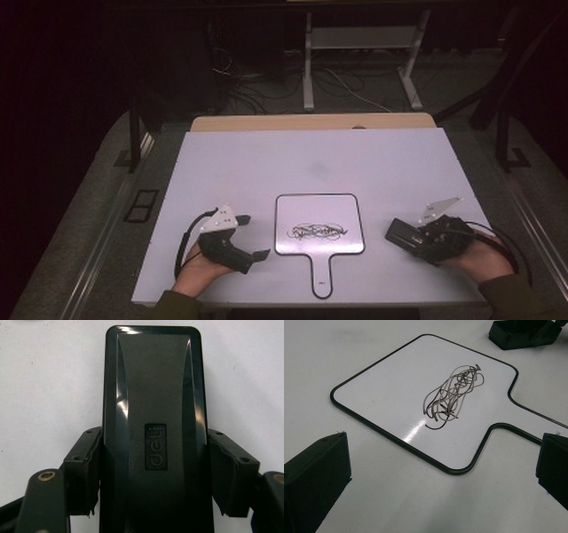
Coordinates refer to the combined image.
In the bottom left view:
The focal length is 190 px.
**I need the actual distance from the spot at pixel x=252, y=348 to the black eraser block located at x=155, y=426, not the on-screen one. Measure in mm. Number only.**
103

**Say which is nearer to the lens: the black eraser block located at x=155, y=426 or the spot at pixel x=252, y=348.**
black eraser block located at x=155, y=426

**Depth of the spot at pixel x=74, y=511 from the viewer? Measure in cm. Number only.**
6.6

